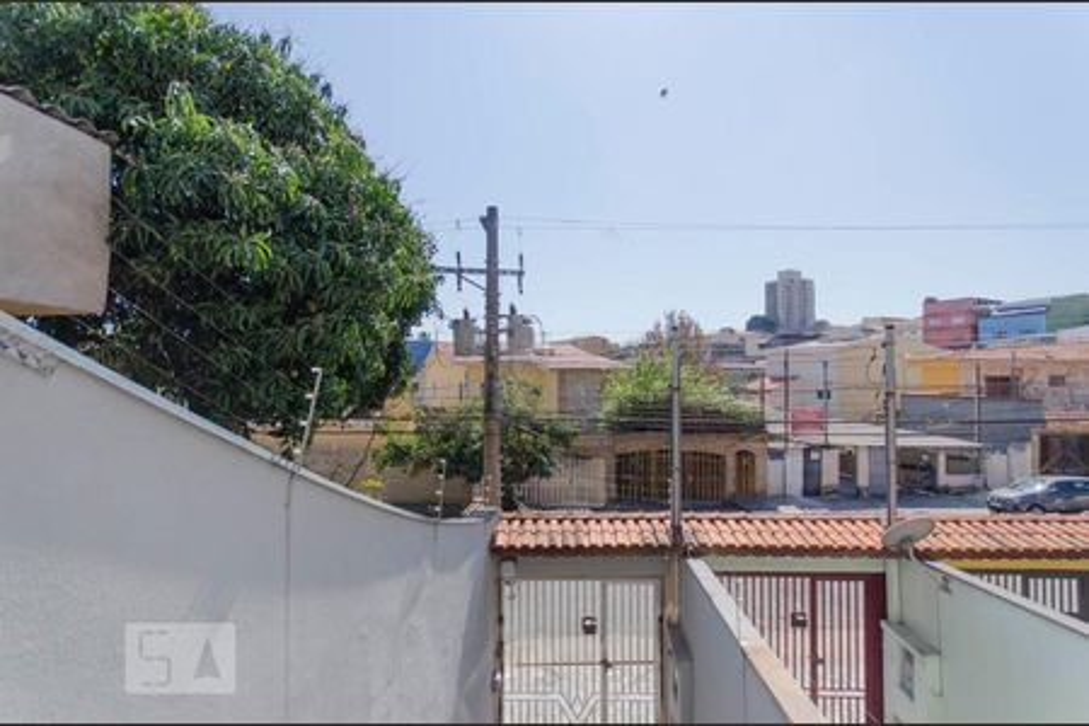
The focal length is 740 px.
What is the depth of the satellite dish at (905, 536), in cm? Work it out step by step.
Endpoints: (882, 536), (934, 529)
Physical size ≈ 37.3 cm
Apparent size = √((934 - 882)² + (536 - 529)²) = 52 px
Depth = focal length · physical size / apparent size = 740 · 37.3 / 52 = 530.8 cm
